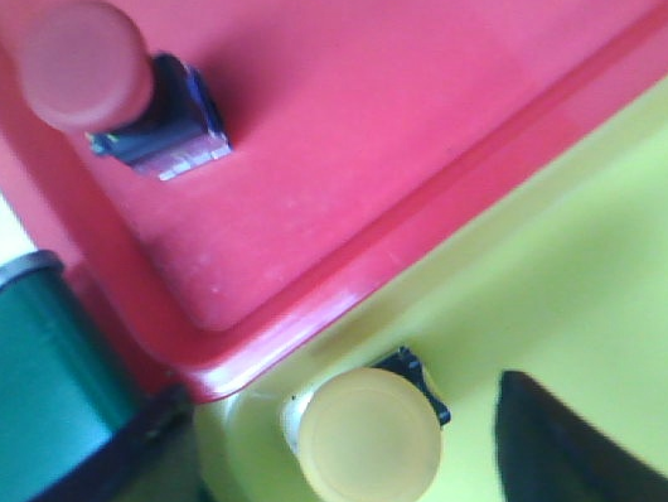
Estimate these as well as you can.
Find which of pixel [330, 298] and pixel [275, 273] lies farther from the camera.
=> Pixel [275, 273].
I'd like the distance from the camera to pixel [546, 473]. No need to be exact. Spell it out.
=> Nine centimetres.
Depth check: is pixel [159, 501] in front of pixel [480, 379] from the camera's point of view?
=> Yes.
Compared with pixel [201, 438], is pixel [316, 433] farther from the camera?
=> No.
